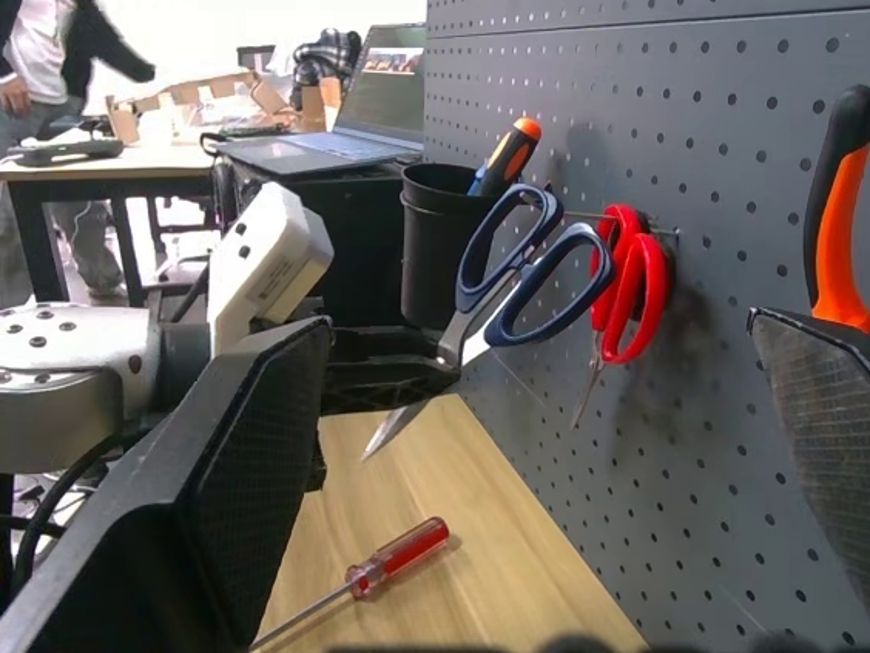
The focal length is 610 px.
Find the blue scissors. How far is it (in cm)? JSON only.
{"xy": [478, 290], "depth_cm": 30.9}
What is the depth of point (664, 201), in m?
0.32
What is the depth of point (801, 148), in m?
0.24
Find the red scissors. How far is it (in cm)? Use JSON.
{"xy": [642, 263], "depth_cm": 30.6}
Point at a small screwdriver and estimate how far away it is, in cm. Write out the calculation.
Pixel: (499, 173)
Endpoints: (480, 195), (537, 122)
Size in the image = sqrt((537 - 480)**2 + (195 - 122)**2) = 93 px
Actual size ~ 6.3 cm
Distance = focal length * actual size / size in the image = 610 * 6.3 / 93 = 41.3 cm
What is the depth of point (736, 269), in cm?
28.1
